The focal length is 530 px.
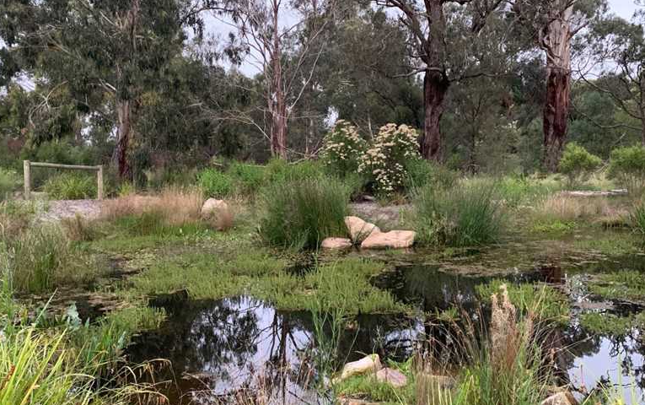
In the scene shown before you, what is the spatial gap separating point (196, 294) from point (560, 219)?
269 inches

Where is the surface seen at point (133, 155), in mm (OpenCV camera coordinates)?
(-5758, -1424, 16027)

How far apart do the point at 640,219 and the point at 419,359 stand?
655 cm

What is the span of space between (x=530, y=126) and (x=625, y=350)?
29734mm

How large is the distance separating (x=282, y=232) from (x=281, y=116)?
48.9ft

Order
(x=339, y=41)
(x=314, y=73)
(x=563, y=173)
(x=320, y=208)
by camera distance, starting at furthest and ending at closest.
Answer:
(x=314, y=73)
(x=339, y=41)
(x=563, y=173)
(x=320, y=208)

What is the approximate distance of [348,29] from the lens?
18347 millimetres

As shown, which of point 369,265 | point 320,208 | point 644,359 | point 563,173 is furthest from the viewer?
point 563,173

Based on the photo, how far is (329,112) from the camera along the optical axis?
28996 millimetres

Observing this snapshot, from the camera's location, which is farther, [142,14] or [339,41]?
[339,41]

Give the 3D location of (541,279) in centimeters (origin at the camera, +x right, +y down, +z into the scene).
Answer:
(213, 75, 512)

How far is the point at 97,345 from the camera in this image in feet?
9.41

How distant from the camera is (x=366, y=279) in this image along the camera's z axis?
5.24 meters

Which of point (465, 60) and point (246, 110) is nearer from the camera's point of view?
point (465, 60)

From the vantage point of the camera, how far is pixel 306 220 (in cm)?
719

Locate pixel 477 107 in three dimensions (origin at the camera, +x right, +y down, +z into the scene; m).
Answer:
(8.06, -4.93, 27.55)

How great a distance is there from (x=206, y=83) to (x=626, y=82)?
19913mm

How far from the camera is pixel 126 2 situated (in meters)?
15.2

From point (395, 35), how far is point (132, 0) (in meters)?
8.22

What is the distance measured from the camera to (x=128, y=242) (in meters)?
7.52

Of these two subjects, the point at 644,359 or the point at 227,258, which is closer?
the point at 644,359

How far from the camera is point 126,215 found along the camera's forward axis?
8610mm

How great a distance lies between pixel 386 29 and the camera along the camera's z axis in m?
17.4
